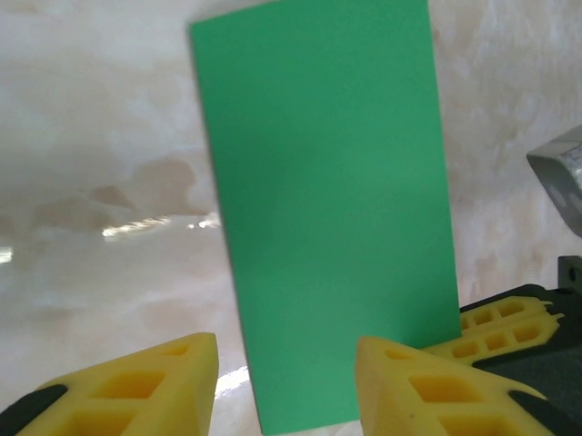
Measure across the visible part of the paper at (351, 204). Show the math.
Actual size ≈ 9.5 cm
Edge pixels: (224, 226), (447, 188)
Apparent size = √((447 − 224)² + (226 − 188)²) = 226 px
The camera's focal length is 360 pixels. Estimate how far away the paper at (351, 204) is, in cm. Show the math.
Distance from the camera = focal length × actual size / apparent size = 360 × 9.5 / 226 = 15.1 cm
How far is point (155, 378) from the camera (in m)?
0.07
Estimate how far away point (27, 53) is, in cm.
12.3
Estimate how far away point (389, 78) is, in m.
0.14
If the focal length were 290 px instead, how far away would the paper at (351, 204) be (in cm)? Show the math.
Distance from the camera = focal length × actual size / apparent size = 290 × 9.5 / 226 = 12.2 cm
